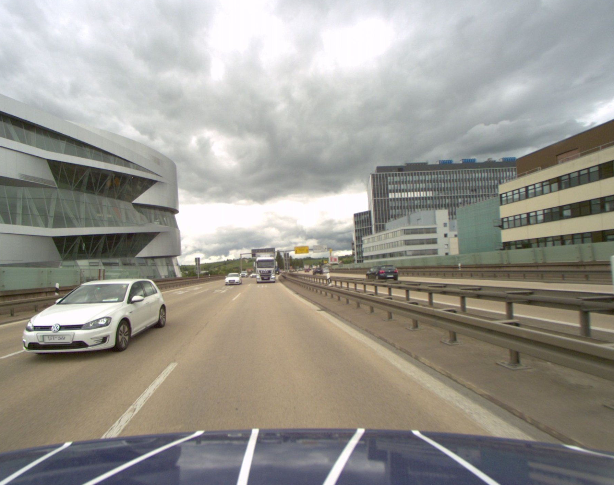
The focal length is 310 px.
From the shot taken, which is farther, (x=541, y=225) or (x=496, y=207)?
(x=496, y=207)

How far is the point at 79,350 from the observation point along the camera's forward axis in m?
4.83

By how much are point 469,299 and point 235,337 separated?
5.40m

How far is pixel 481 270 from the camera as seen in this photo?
27529 mm

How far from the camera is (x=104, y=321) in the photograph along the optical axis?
525 cm

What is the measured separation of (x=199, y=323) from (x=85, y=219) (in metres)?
63.8

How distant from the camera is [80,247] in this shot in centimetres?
5600

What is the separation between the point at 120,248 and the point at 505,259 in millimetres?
71216

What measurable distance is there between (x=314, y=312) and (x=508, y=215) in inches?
2341

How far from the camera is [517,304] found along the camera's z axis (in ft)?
20.5

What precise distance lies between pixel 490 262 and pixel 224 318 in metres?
25.2

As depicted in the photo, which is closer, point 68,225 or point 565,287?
point 565,287

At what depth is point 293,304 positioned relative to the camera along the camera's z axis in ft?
48.1

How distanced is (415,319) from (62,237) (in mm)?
66648

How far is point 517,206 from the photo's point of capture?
59.2 m

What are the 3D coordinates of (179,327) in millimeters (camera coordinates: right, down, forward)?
(-3941, 2591, 8772)

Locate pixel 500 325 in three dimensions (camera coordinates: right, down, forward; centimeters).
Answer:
(396, 180, 725)

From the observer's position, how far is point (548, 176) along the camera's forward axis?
178 ft

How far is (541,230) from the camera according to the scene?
55.1m

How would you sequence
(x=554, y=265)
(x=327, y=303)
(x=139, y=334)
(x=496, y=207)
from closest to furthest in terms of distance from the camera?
(x=139, y=334) → (x=327, y=303) → (x=554, y=265) → (x=496, y=207)

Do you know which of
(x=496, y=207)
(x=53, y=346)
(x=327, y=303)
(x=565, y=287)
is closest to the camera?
(x=53, y=346)

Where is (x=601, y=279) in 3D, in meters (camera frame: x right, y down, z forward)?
(15.85, 2.26, 20.19)

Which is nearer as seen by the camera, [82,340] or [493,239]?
[82,340]
